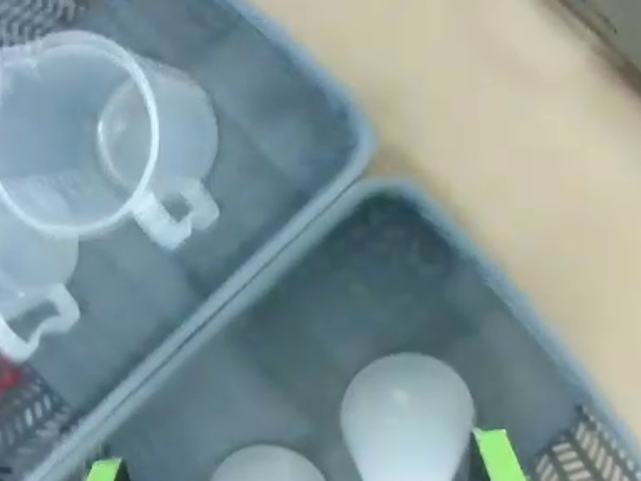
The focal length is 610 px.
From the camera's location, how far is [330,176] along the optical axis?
364 mm

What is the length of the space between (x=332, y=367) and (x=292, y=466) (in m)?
0.071

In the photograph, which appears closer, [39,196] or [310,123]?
[39,196]

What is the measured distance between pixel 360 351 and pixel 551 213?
0.148 m

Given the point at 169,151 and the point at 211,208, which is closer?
the point at 169,151

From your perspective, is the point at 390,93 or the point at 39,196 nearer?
the point at 39,196

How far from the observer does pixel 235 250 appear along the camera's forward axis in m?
0.376

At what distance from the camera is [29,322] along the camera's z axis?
0.334 meters

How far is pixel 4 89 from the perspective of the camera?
10.44 inches

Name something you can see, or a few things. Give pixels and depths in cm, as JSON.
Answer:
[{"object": "grey basket", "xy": [601, 458], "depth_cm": 31.5}, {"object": "light bulb", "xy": [405, 441], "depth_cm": 29.2}]

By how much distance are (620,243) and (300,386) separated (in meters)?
0.227

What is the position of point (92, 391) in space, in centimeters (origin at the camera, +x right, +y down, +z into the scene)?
(-16.1, 10.6, 40.1)

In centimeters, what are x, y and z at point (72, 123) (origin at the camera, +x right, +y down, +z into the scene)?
(-15.2, -7.5, 35.2)

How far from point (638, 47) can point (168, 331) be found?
356mm

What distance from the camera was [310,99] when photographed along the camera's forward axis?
1.182ft

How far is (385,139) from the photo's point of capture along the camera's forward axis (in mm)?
366

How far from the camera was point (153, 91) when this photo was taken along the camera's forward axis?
254 millimetres

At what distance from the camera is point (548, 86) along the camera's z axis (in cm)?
35.0
